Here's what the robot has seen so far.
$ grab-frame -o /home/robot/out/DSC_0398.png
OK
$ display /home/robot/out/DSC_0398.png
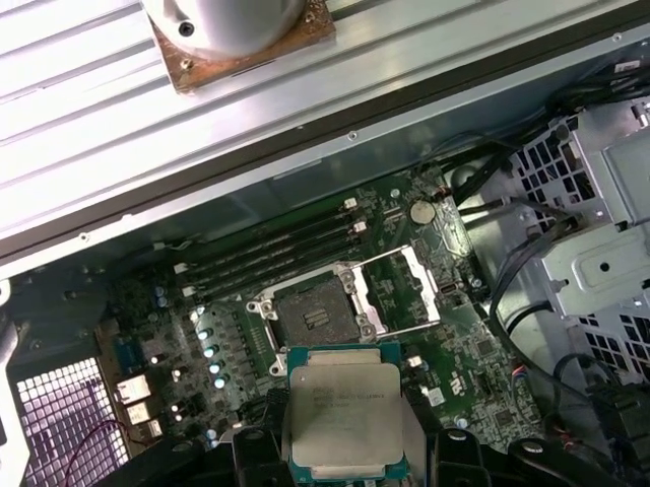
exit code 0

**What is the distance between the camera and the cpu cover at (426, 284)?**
288 mm

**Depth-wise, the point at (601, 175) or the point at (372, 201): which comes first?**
the point at (601, 175)

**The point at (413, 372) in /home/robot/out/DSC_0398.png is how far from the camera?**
317 mm

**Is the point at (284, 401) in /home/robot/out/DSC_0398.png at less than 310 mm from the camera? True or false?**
true

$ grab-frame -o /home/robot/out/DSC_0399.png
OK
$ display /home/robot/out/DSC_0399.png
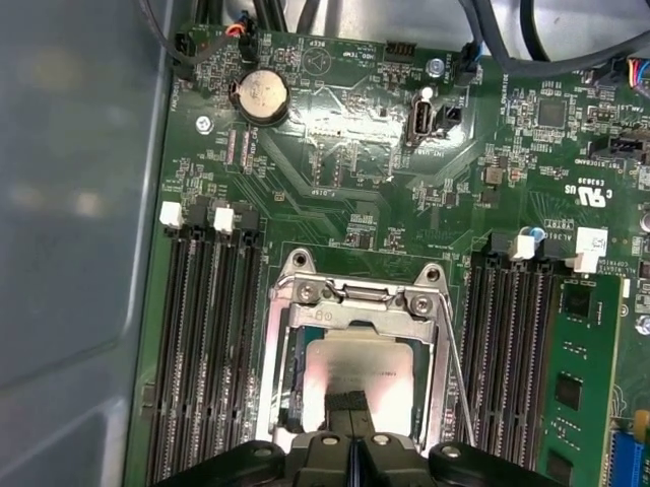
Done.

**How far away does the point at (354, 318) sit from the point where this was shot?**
161 mm

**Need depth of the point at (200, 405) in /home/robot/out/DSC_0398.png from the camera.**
330 mm

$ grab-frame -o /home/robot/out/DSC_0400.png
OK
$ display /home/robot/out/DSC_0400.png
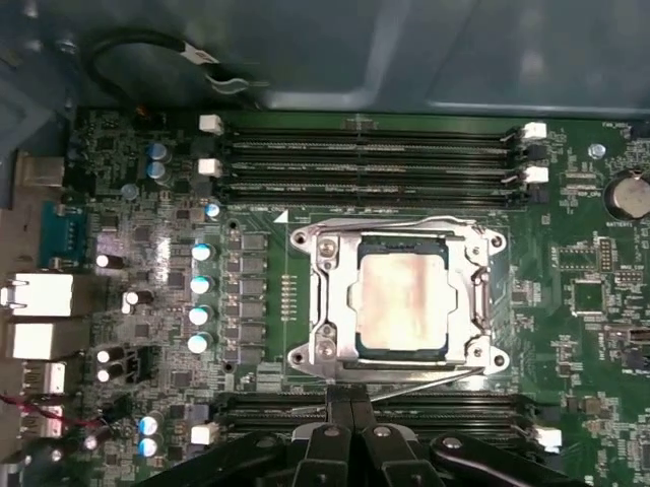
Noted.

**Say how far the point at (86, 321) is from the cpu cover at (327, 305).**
109 mm

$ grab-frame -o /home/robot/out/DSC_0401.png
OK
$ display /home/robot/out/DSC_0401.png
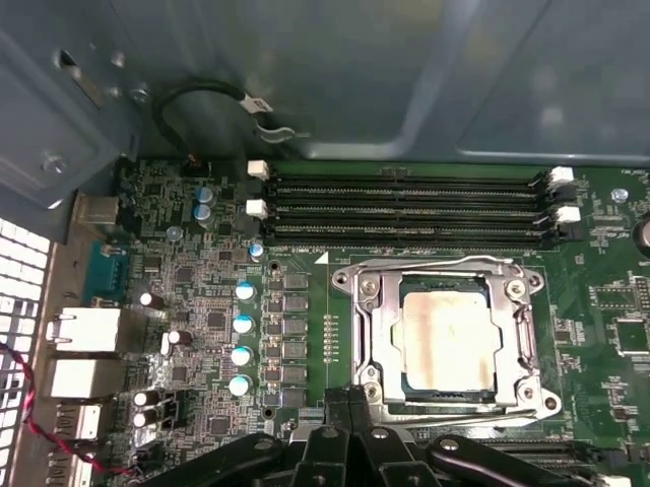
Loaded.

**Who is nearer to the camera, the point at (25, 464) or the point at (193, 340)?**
the point at (25, 464)

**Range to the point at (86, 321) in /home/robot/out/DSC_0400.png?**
181 mm

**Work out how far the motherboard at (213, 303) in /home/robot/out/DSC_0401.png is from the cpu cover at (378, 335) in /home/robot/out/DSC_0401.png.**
77 mm

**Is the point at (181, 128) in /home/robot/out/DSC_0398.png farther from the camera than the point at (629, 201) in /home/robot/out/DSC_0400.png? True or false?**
true

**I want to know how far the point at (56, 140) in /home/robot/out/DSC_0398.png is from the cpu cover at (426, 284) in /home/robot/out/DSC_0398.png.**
351 mm

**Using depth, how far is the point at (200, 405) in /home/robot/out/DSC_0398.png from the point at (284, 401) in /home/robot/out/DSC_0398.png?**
218 mm

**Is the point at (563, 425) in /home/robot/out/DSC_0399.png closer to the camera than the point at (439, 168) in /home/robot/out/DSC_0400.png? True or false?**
true

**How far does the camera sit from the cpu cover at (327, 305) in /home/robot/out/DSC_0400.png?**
184 mm

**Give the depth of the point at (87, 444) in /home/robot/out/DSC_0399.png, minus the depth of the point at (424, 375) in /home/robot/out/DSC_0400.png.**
-41 mm

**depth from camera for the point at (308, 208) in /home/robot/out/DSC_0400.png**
193 mm

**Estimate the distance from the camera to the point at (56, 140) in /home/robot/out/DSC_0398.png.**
366 mm

